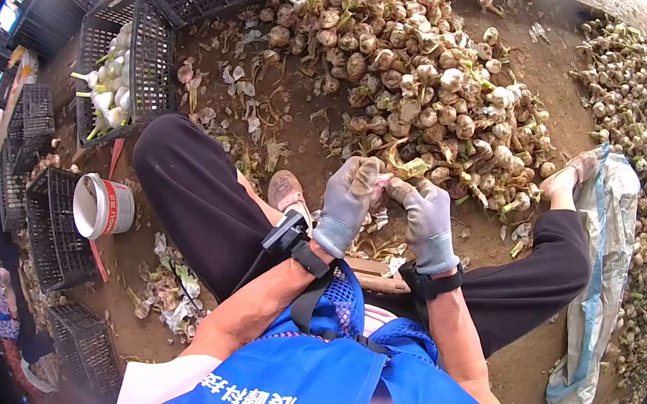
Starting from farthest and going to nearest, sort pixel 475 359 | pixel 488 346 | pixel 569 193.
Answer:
pixel 569 193
pixel 488 346
pixel 475 359

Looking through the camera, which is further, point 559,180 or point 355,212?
point 559,180

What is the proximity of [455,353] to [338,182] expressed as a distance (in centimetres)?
28.1

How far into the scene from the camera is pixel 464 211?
2.047 ft

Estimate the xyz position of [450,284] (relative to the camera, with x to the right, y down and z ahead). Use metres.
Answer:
(0.157, 0.108, 0.297)

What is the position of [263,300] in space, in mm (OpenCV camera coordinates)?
(-78, 123, 312)

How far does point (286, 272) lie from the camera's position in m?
0.324

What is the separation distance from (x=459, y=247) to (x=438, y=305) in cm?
38.1

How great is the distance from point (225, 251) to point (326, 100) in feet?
1.638

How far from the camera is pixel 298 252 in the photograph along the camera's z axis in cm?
32.7

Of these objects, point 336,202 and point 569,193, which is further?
point 569,193

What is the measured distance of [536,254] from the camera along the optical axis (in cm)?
34.7

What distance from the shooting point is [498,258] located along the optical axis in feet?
2.010

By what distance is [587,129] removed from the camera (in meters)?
0.579

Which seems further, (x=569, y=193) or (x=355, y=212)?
(x=569, y=193)

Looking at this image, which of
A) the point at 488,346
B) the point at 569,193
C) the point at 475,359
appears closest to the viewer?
the point at 475,359

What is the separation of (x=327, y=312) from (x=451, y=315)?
6.29 inches

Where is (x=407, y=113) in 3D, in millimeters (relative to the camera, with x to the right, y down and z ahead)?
(182, -195, 540)

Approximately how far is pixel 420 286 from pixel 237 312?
0.784ft

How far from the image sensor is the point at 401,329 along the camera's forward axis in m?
0.299

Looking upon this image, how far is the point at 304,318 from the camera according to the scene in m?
0.283

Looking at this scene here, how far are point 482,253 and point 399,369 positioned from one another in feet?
1.877

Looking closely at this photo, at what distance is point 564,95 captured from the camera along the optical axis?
0.594 meters
